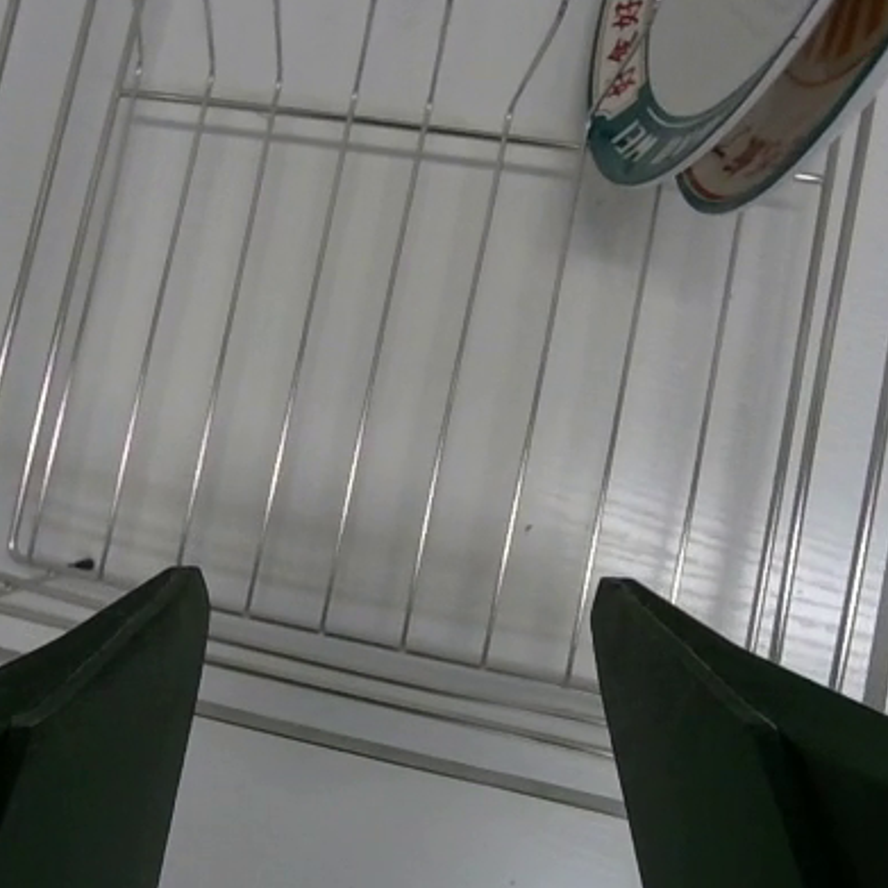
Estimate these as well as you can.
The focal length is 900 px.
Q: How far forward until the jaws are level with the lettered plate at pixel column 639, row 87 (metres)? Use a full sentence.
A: The approach depth from the fingertips to the lettered plate at pixel column 639, row 87 is about 0.219 m.
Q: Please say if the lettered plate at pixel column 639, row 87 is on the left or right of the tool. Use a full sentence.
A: To bring the tool in line with the lettered plate at pixel column 639, row 87, nudge it right.
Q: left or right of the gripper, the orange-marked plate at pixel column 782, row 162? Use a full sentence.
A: Measured against the claw, the orange-marked plate at pixel column 782, row 162 lies right.
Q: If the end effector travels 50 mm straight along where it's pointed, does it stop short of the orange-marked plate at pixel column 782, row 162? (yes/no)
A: yes
